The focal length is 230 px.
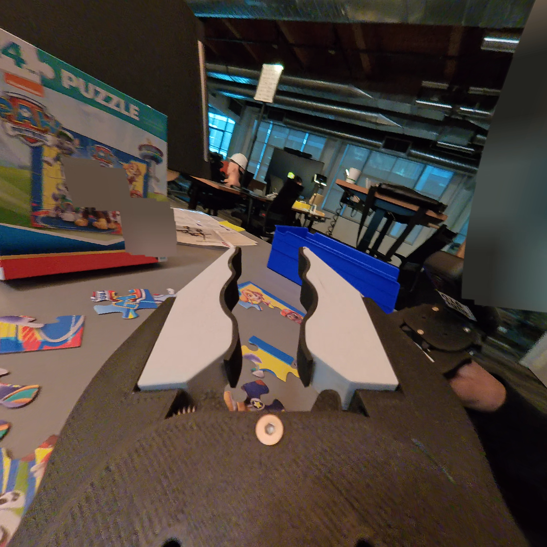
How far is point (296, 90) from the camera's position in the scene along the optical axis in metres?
4.796

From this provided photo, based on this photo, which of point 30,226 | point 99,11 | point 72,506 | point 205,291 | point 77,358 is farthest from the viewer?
point 99,11

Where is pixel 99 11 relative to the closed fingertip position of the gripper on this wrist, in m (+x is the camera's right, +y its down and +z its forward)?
(-0.226, -0.326, 0.146)

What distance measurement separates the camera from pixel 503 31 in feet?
6.403

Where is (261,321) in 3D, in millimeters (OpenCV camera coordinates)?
(-18, 70, 332)

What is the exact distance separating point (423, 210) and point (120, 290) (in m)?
1.645

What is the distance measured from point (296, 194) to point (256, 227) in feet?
1.928

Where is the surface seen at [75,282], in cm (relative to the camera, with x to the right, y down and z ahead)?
(-23.1, 1.0, 26.7)

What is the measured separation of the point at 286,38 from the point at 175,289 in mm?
5360

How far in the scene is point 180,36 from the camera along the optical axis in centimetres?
39.7

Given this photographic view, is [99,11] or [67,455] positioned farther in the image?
[99,11]

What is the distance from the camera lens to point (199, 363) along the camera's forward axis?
0.223 ft

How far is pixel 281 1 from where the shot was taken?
237.4 cm

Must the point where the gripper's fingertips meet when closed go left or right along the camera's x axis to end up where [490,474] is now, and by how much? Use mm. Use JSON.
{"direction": "right", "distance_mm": 44}

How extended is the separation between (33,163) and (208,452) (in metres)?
0.312

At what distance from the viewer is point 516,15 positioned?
5.570 ft

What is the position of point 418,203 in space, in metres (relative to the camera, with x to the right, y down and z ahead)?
(0.914, -0.441, 1.448)

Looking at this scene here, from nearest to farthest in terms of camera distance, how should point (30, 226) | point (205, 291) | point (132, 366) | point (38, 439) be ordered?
point (132, 366), point (205, 291), point (38, 439), point (30, 226)

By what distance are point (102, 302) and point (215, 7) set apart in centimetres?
425.7

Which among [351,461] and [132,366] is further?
[132,366]

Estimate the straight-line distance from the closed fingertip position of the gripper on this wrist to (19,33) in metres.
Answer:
0.372

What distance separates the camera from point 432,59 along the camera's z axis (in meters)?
3.149

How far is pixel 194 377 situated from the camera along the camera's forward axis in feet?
0.210

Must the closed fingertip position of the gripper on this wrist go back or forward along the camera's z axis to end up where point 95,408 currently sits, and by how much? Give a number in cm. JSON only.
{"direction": "back", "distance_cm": 9.5}

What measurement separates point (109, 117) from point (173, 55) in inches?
8.97

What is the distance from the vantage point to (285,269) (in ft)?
1.743
